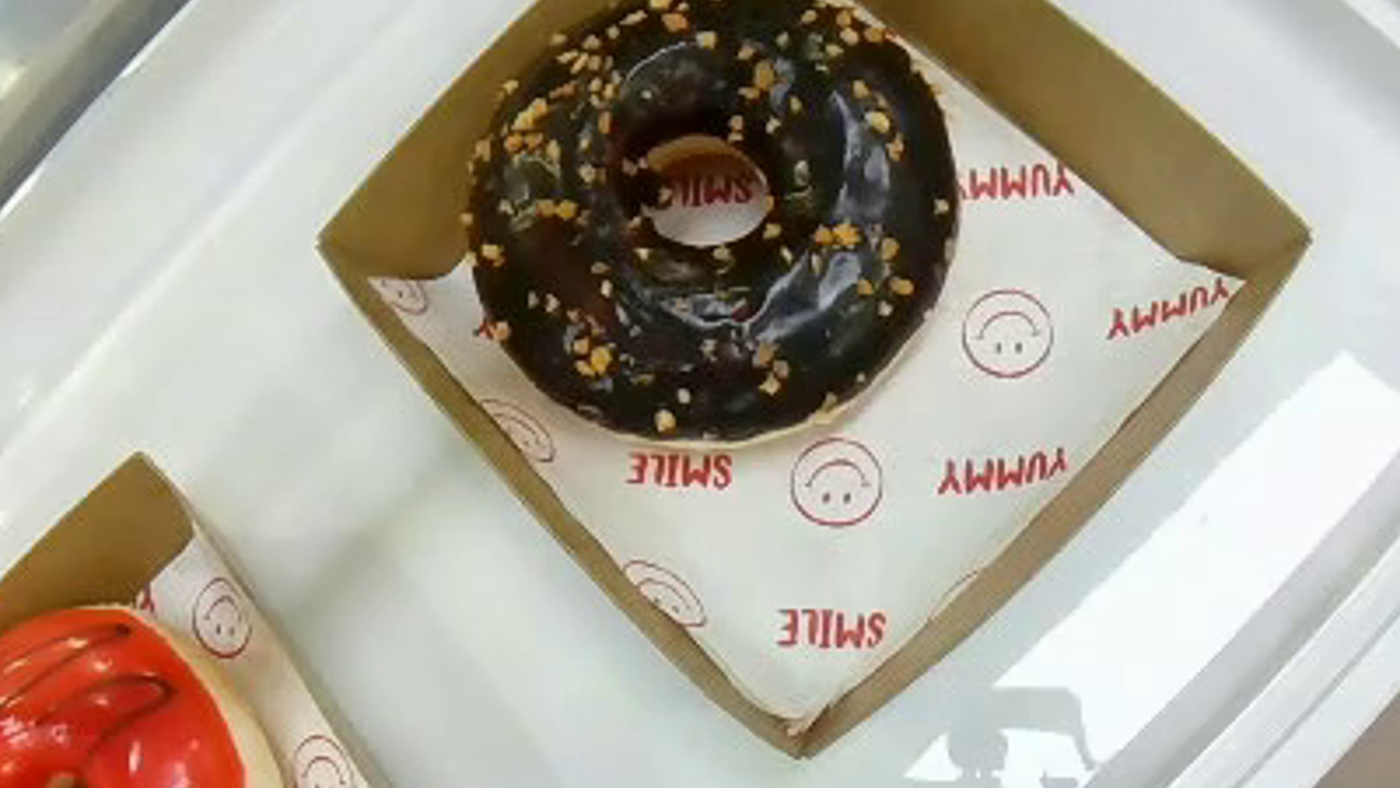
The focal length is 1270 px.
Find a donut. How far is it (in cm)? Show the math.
Location: (659, 337)
Opposite edges: (467, 210), (953, 210)
Span in the image = 953 - 467 = 486 px
Actual span: about 9.1 cm
Depth = focal length * actual span / span in the image = 1270 * 9.1 / 486 = 23.8 cm
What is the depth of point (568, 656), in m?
0.25
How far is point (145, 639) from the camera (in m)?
0.24
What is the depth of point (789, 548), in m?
0.24
